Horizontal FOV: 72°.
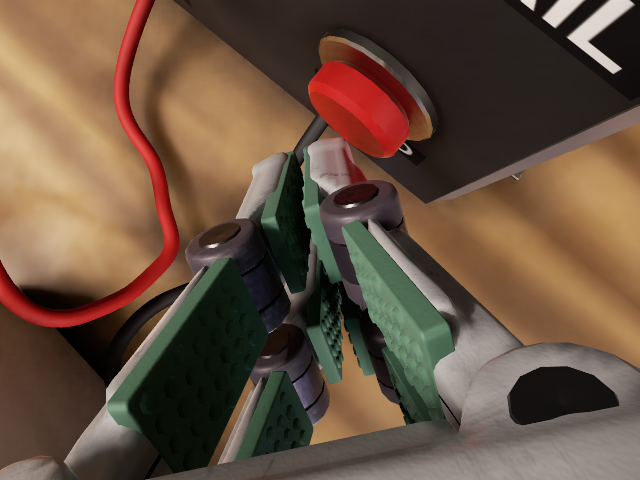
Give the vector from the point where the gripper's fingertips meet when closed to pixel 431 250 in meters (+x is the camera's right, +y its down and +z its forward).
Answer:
(0.056, 0.004, 0.099)

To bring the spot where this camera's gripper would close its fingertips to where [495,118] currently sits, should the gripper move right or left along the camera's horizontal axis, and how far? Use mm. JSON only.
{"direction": "right", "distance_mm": 39}

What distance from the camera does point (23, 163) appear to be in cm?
23.0

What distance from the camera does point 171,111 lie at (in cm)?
23.1

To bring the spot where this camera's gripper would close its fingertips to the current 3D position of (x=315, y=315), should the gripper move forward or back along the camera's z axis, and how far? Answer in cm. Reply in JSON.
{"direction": "back", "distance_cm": 1.9}

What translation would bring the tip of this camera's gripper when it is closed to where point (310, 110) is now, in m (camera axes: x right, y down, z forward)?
(-0.006, -0.063, 0.083)

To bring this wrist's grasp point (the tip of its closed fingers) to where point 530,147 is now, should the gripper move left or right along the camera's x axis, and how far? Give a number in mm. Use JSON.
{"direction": "right", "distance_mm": 47}

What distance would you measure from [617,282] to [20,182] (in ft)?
1.024

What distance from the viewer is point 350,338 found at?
0.110 m

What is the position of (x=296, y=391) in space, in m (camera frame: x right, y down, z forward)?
(-0.005, 0.035, 0.101)

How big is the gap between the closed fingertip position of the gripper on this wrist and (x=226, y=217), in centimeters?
11.2

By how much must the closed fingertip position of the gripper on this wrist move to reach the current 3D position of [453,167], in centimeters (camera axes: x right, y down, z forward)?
(4.3, -2.5, 1.7)

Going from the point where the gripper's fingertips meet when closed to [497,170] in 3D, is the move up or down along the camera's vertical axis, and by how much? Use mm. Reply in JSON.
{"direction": "up", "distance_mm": 21}

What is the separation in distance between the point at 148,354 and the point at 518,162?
0.342 ft

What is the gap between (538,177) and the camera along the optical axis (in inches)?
9.01

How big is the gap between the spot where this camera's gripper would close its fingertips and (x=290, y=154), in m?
0.028

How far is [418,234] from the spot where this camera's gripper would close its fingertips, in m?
0.111

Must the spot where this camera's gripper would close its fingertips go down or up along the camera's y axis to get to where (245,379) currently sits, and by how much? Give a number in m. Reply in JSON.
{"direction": "down", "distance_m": 0.024}

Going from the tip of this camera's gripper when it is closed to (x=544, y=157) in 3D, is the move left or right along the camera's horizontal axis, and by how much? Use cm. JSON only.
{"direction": "right", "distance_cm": 5.8}
